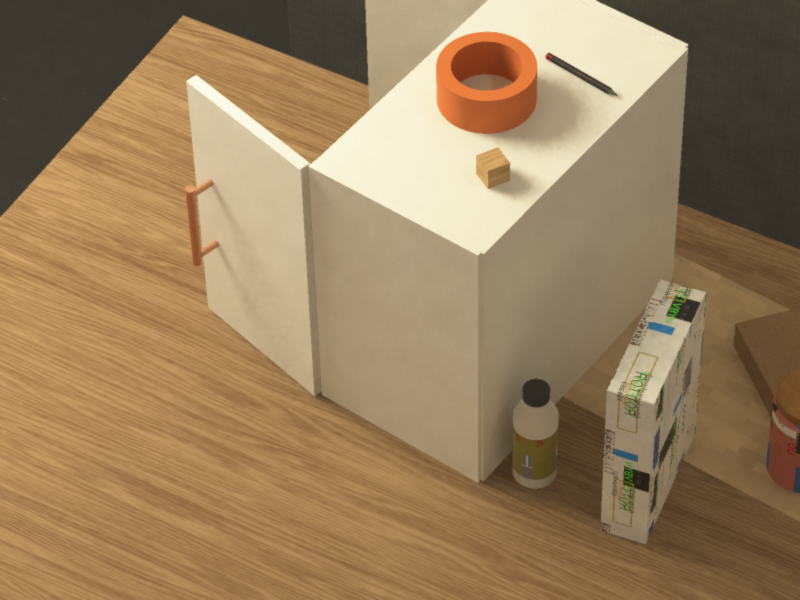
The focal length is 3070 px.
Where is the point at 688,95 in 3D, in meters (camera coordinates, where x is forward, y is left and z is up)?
(3.929, -0.369, 0.262)

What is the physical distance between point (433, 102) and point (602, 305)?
0.338m

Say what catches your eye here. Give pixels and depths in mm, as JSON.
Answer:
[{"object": "pen", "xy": [580, 74], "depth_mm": 3289}]

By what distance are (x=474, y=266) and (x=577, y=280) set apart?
0.250 m

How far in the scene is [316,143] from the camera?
3.757 m

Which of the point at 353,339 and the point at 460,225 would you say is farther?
the point at 353,339

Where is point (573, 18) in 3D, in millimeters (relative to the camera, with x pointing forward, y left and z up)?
(3360, -190, 308)

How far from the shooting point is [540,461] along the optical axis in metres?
3.350

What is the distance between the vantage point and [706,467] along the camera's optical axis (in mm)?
3398

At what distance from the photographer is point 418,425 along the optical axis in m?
3.393

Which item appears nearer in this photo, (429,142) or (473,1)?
(429,142)

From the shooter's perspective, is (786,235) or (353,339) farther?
(786,235)

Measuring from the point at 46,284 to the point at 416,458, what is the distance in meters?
0.512

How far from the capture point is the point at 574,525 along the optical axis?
3347 mm

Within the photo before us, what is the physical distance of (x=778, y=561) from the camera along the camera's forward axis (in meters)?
3.308

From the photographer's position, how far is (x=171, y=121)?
149.12 inches

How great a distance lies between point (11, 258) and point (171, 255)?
19.0cm

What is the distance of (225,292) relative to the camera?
3.513 meters
